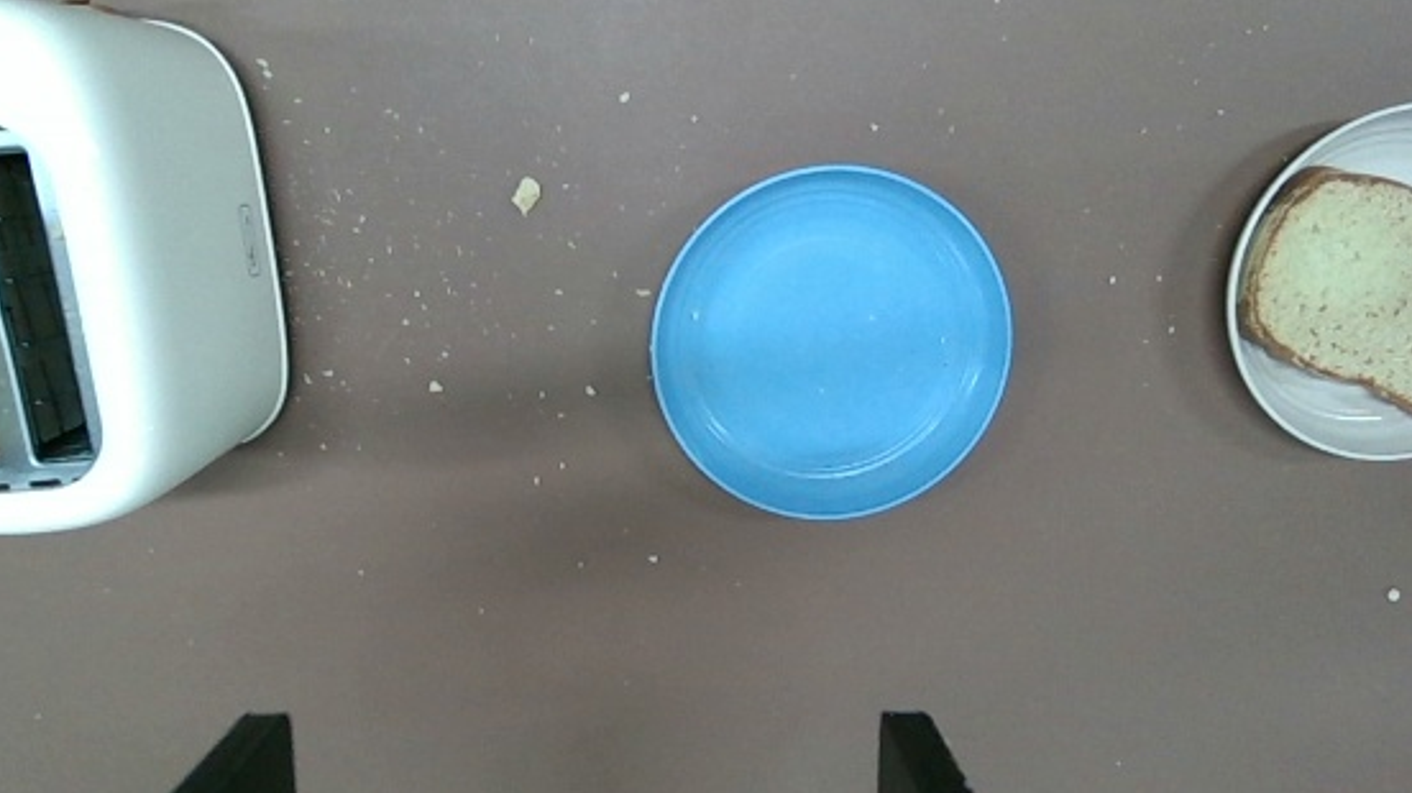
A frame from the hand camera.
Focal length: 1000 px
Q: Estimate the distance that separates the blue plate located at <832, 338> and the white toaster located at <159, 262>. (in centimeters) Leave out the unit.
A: 34.4
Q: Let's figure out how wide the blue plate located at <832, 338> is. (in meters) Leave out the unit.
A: 0.201
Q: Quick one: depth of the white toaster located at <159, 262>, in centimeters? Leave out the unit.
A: 41.7
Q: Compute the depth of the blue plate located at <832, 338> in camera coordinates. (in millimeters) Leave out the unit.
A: 563
